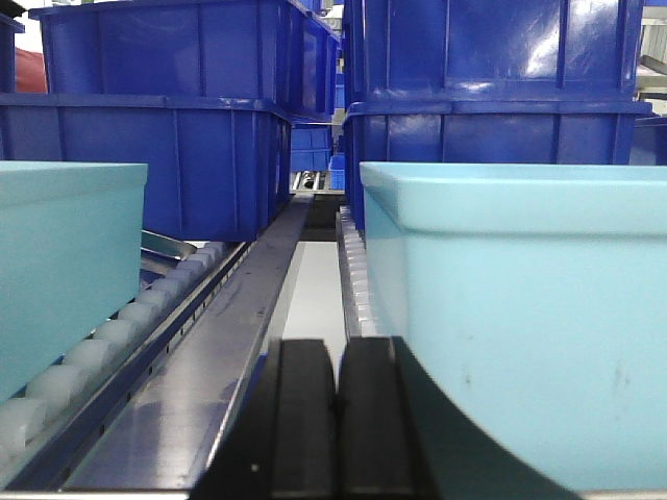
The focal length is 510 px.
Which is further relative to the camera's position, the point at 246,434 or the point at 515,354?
the point at 515,354

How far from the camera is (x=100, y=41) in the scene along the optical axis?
2.422 ft

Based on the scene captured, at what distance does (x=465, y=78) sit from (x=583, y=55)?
134mm

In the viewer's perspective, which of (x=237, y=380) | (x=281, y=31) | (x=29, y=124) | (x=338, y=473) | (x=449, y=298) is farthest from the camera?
(x=281, y=31)

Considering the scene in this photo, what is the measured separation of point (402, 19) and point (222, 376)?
474mm

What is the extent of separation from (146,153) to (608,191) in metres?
0.520

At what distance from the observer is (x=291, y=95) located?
792 mm

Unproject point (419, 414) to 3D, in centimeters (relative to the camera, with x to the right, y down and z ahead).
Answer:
(1.4, 2.9, 8.4)

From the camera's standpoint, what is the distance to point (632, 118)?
0.588 meters

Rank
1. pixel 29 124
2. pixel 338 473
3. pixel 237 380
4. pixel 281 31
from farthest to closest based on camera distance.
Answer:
pixel 281 31
pixel 29 124
pixel 237 380
pixel 338 473

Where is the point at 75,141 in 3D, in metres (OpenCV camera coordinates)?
(-0.285, -0.102, 0.576)

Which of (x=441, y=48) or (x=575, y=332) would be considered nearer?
(x=575, y=332)

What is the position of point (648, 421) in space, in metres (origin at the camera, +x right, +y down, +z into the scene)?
(0.112, 0.067, 0.184)

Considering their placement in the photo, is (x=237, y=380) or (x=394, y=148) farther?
(x=394, y=148)

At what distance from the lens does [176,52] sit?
28.53 inches

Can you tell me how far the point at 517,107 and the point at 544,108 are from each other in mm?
31

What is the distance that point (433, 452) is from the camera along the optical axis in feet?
0.237

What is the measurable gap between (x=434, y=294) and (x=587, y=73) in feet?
1.759

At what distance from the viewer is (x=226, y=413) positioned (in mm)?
264

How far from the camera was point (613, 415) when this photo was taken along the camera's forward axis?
0.184 metres

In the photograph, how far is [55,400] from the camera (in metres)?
0.267

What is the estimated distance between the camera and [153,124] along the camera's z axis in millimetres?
572

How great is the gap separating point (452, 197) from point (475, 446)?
94 millimetres
